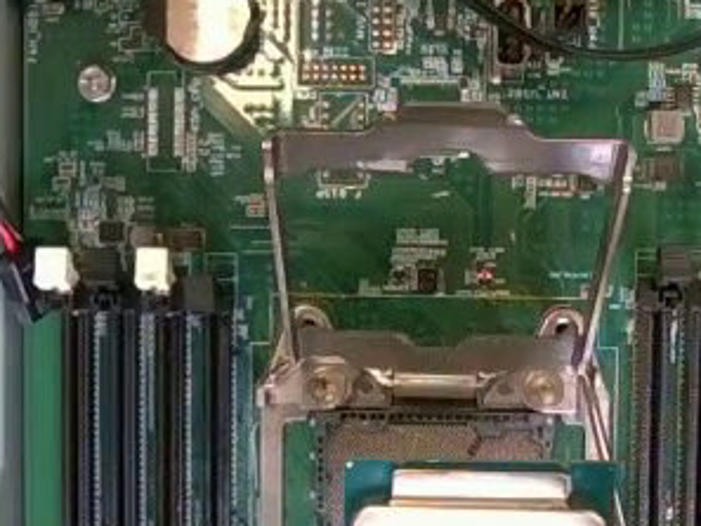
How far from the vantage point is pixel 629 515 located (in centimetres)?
19.8

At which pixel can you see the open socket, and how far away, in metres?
(426,423), 0.198 metres

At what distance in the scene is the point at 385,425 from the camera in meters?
0.20

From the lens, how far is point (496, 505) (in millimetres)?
141

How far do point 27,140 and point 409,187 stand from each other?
3.33 inches

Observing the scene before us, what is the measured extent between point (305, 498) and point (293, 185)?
69 millimetres

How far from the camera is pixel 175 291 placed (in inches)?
7.70

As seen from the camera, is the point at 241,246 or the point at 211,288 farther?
the point at 241,246

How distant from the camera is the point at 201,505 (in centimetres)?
20.4

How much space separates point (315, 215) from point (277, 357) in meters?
0.03

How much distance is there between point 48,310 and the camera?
20.2 centimetres

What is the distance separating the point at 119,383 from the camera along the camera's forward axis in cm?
20.3

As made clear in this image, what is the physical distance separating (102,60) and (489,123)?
0.10 meters

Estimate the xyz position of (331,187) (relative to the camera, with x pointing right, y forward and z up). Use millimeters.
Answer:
(-4, 205, 16)

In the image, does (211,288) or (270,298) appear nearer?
(211,288)

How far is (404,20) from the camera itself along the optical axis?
20.4 cm

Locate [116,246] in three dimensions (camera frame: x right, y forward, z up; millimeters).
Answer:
(-51, 208, 4)
